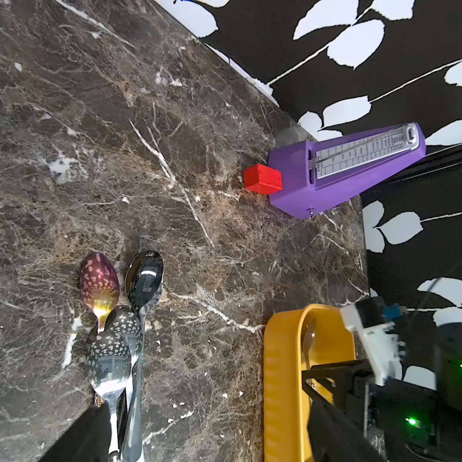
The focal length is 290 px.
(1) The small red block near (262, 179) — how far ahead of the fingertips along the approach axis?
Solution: 35.9 cm.
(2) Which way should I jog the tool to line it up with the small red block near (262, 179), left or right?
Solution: Right.
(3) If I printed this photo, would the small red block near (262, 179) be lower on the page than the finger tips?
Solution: No.
